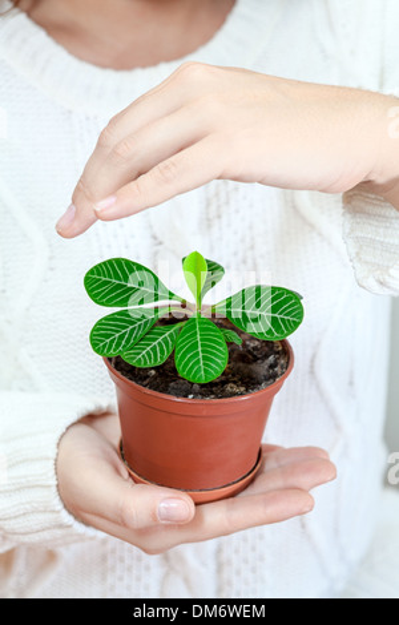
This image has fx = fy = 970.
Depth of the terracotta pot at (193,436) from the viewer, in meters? 0.547 meters
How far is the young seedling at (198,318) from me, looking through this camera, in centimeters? 53.7 centimeters
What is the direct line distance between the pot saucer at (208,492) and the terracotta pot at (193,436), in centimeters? 4.9 centimeters
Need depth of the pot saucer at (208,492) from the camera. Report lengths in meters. 0.578 meters
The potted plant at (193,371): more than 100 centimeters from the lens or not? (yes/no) no
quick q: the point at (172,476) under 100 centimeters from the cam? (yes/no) yes
